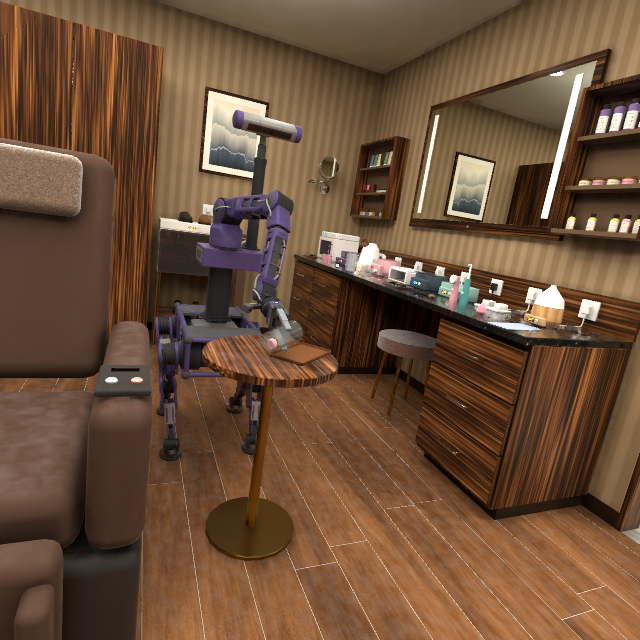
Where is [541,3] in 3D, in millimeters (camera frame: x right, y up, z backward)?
(1163, 1662, -2256)

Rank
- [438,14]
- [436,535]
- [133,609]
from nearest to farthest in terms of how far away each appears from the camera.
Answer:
[133,609]
[436,535]
[438,14]

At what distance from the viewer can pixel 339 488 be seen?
1.767m

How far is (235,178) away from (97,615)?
315.3cm

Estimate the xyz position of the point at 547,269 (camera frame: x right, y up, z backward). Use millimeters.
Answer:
(1133, 252, -2141)

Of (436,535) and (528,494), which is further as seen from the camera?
(528,494)

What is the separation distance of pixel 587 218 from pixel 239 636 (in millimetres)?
2076

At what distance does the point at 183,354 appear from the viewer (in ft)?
5.476

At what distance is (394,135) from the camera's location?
138.92 inches

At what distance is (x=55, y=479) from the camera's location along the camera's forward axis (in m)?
0.883

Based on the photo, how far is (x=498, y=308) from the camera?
2036 mm

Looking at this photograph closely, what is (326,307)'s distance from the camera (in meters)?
3.160

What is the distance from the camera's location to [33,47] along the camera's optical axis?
2.392 metres

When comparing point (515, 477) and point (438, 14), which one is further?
point (438, 14)

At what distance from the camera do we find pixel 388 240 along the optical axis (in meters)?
3.530

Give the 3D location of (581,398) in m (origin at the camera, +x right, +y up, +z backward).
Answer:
(1.038, -0.312, -1.706)

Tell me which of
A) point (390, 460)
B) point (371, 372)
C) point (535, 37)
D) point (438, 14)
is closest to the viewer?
point (390, 460)

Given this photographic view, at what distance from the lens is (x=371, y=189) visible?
367.8cm

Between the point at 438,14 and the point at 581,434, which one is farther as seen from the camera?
the point at 438,14

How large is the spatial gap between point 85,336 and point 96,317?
2.62 inches

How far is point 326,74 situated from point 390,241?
149.0 cm

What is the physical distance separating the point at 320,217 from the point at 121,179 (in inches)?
66.87

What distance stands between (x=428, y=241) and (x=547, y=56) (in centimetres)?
122.1
